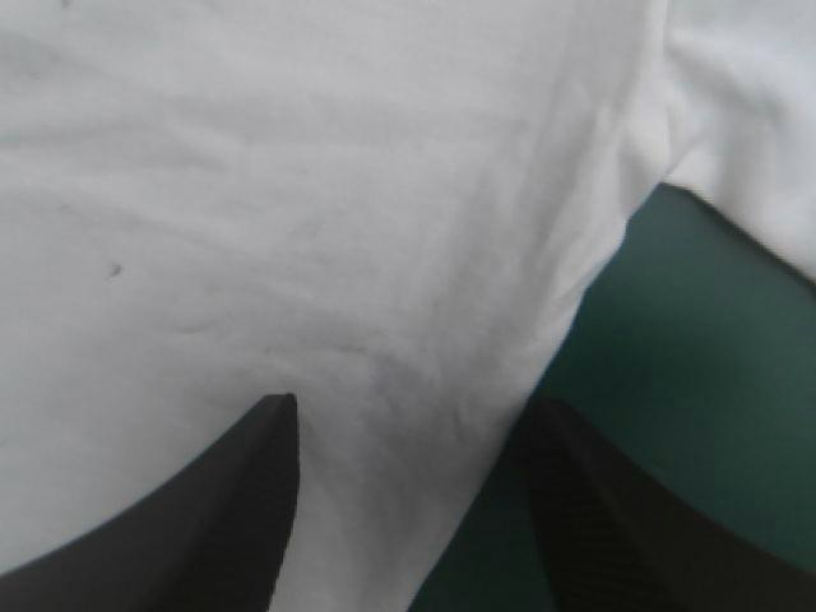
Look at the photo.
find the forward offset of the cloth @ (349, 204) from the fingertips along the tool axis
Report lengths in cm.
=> About 2.6 cm.
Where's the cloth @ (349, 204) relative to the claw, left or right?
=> I'm going with left.
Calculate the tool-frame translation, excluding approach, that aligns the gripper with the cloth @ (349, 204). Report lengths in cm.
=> It's 1.3 cm to the left and 4.1 cm up in the gripper's frame.
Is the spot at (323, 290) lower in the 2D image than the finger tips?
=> No.
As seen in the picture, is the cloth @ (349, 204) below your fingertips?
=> No.
